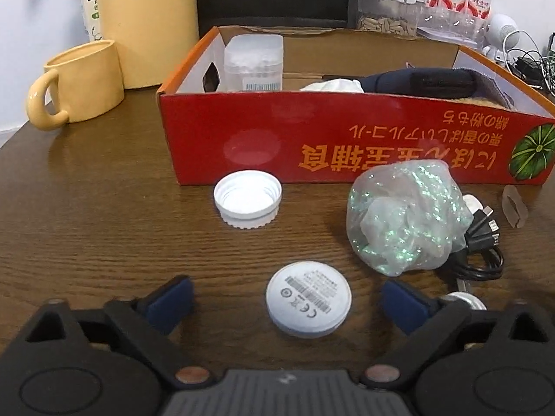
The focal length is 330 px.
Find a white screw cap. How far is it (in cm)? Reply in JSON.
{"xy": [247, 200], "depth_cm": 18.8}
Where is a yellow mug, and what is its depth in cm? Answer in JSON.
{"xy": [79, 85], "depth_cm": 28.7}
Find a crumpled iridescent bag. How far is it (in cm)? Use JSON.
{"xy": [405, 219], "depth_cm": 14.4}
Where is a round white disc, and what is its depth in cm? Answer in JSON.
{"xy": [308, 298], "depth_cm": 14.5}
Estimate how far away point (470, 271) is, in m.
0.151
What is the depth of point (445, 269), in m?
0.163
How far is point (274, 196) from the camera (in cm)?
19.1
